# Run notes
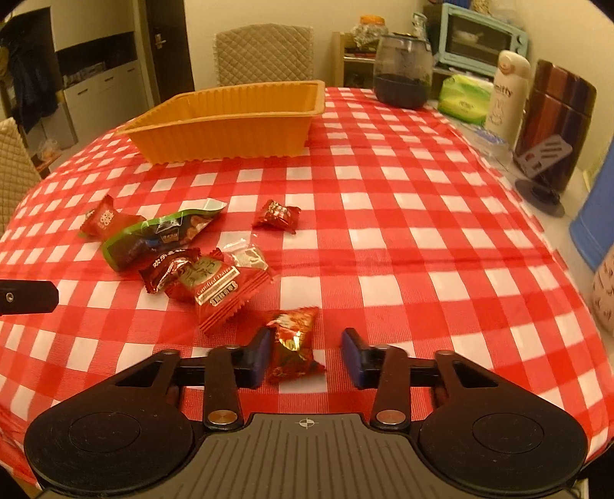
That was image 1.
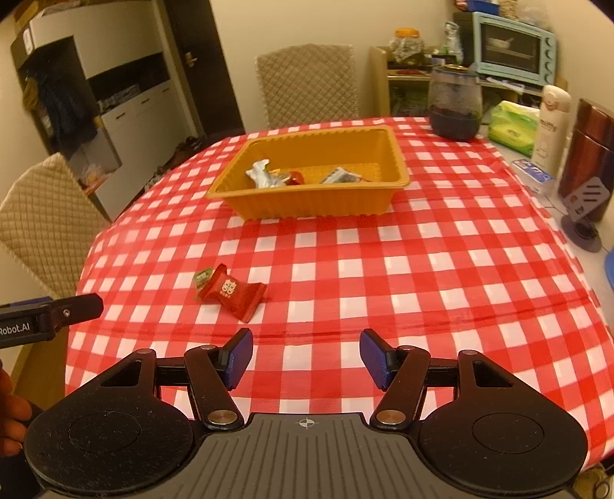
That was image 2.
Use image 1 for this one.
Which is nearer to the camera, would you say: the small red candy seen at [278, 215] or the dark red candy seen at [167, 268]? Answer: the dark red candy
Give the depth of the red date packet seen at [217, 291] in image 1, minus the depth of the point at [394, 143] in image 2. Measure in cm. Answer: -24.3 cm
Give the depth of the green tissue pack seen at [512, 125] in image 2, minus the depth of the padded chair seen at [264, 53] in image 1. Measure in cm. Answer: -50.8 cm
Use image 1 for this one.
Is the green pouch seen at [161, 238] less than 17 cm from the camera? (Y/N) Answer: N
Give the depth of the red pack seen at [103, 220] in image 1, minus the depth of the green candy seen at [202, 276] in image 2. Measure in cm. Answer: -12.0 cm
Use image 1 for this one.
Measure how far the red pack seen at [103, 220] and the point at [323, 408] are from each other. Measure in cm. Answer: approximately 25.1 cm
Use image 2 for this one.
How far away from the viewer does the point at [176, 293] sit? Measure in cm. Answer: approximately 35.1 cm
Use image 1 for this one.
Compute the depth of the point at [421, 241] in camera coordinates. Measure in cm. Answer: approximately 23.0 cm
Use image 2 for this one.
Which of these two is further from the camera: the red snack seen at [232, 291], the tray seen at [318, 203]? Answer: the tray
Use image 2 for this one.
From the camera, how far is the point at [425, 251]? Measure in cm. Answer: approximately 33.0 cm
